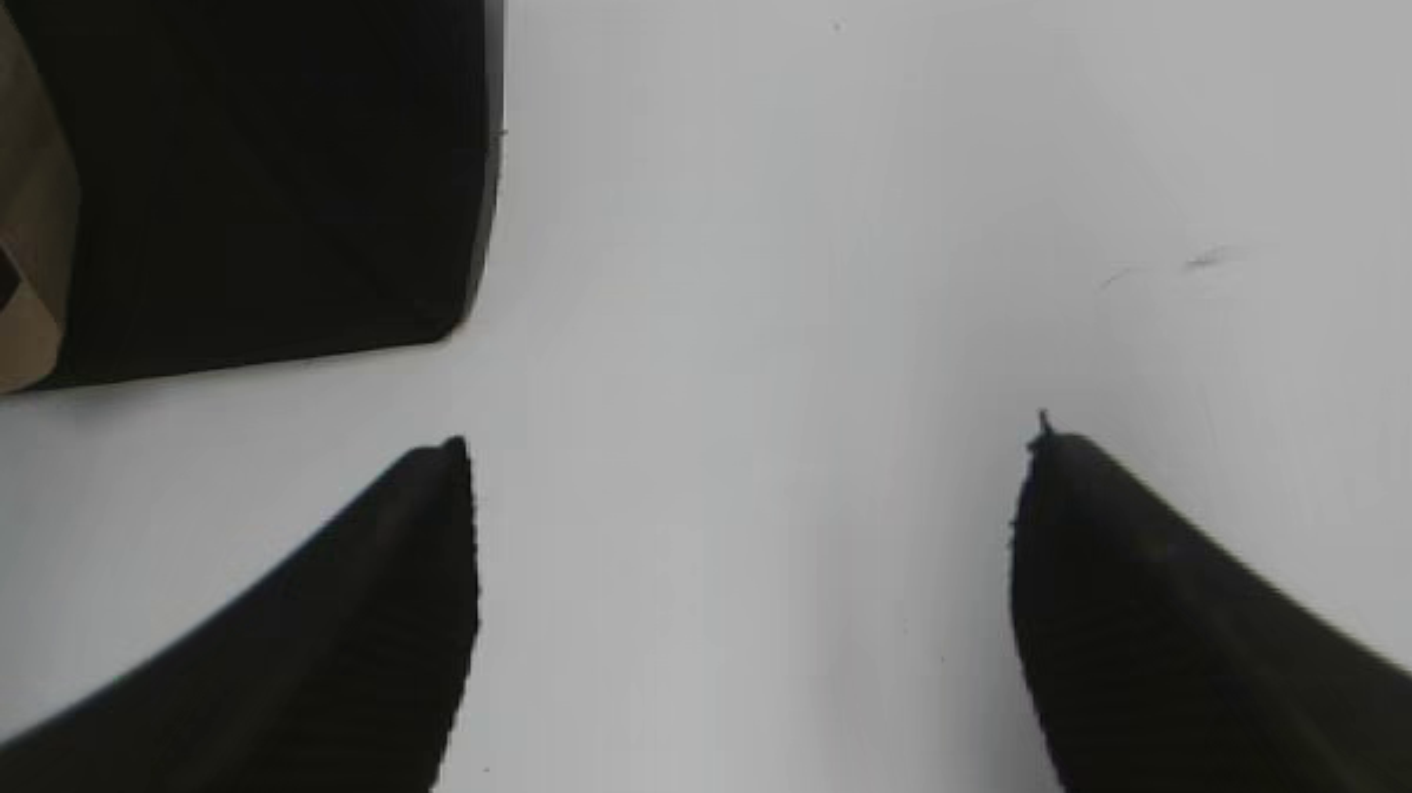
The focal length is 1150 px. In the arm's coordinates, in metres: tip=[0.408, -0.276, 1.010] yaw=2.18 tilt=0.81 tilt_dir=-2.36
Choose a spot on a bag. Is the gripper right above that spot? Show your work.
Bag: at (262, 102)
Where the gripper would land: (875, 664)
Error right in the image ≈ -0.141 m
Error up in the image ≈ 0.131 m
Image right, in the arm's axes = (cos(yaw), sin(yaw)) = (cos(2.18), sin(2.18)) = (-0.572, 0.820)
Image up, in the arm's axes = (-sin(yaw), cos(yaw)) = (-0.820, -0.572)
Move = error right × image right + error up × image up = -0.141 × (-0.572, 0.820) + 0.131 × (-0.820, -0.572) = (-0.027, -0.191) m
Goal = tip + move = (0.408, -0.276) + (-0.027, -0.191) = (0.381, -0.467) m
Distance to move = √((-0.027)² + (-0.191)²) = 0.193 m
Lined up (within 0.02 m)? 0.193 ≥ 0.02, so no
